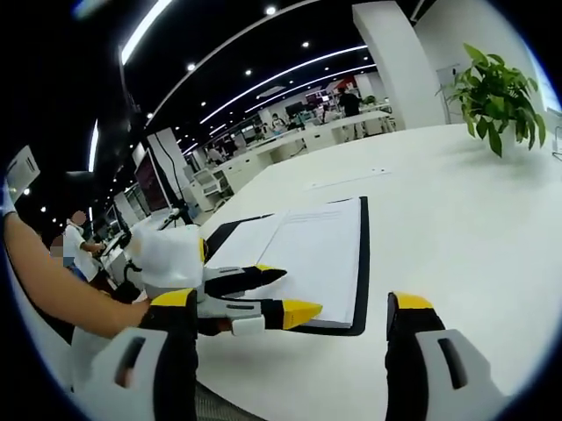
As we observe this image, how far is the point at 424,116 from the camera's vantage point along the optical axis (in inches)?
70.52

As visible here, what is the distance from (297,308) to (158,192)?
635mm

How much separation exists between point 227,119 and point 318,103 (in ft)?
9.887

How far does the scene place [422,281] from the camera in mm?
177

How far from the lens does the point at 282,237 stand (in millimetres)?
390

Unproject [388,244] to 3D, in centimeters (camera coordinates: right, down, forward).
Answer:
(15.8, 4.6, 25.9)

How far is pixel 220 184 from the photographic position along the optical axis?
127.97 inches

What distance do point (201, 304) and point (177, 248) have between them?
0.060m

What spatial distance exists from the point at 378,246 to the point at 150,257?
0.978 feet

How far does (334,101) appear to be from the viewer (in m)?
4.296

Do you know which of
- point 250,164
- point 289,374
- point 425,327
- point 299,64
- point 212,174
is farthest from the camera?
point 299,64

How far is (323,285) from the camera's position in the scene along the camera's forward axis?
0.237m

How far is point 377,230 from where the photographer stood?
0.980ft

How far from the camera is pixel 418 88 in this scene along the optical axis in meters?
1.602

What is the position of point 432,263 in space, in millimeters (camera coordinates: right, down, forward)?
(195, 65, 189)

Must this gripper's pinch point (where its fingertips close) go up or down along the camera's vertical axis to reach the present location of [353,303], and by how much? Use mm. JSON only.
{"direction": "down", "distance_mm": 44}

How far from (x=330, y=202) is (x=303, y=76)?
6.576 m

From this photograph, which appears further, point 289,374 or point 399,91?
point 399,91

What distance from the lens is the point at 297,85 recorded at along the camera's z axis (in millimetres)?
5200

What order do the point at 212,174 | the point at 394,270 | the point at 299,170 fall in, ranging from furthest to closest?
1. the point at 212,174
2. the point at 299,170
3. the point at 394,270

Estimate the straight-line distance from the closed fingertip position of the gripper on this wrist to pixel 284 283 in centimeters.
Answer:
15.0

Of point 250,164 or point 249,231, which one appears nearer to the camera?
point 249,231

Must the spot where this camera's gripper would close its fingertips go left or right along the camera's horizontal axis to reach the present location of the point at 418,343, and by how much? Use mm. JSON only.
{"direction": "right", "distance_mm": 70}

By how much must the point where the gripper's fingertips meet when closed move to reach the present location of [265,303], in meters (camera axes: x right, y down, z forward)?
(-0.026, 0.025, 0.041)

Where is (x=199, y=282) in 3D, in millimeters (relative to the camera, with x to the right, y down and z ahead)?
(-78, 60, 144)

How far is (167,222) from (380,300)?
2.044 ft

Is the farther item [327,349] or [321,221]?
[321,221]
